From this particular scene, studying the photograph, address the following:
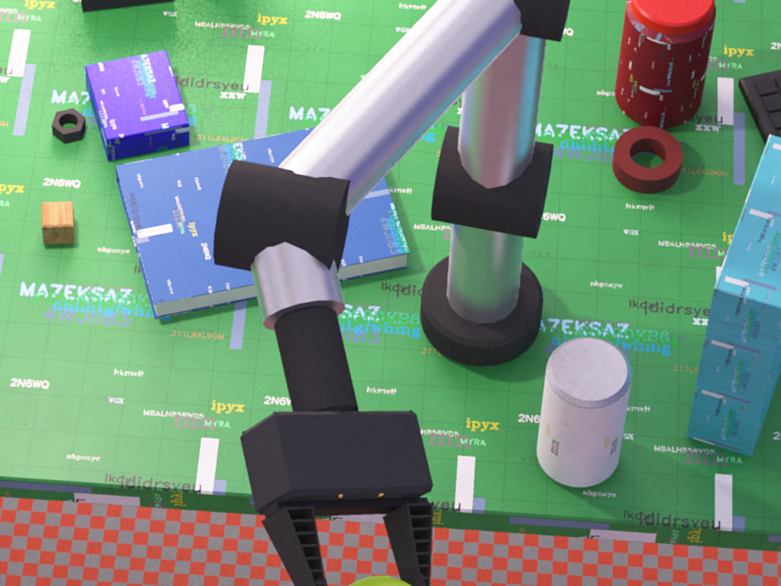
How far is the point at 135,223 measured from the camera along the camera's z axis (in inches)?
104.03

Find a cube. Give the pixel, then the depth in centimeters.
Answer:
(58,223), 263.5 centimeters

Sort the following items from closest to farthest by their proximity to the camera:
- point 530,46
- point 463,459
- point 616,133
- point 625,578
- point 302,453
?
point 302,453 < point 530,46 < point 463,459 < point 616,133 < point 625,578

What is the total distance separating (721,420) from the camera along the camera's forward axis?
8.279 ft

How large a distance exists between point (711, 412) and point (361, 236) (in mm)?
335

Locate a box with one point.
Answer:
(137, 105)

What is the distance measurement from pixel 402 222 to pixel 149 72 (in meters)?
0.256

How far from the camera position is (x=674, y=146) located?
106.66 inches

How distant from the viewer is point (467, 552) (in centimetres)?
335.1

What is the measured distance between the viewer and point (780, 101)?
9.001 ft

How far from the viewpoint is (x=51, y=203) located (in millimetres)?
2646

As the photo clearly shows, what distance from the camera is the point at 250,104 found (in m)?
2.747

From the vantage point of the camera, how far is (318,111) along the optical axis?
274.5 cm

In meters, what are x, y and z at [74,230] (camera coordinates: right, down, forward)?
(-0.264, -0.052, 2.658)

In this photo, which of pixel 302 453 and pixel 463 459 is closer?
pixel 302 453

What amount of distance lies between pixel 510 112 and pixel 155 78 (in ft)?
1.498

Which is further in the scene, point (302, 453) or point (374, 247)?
point (374, 247)

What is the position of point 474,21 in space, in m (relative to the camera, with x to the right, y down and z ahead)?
(0.060, -0.193, 2.263)

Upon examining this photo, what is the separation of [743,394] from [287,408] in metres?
0.367
